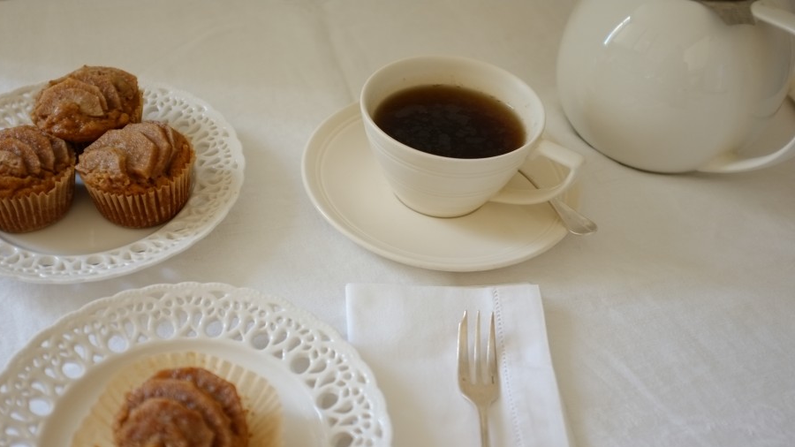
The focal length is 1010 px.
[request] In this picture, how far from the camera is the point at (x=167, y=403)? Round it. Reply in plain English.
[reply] Its depth is about 18 inches.
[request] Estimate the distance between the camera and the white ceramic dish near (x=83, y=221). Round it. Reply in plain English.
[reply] I'd say 23 inches.
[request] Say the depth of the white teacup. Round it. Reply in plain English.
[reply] Depth: 22 inches.
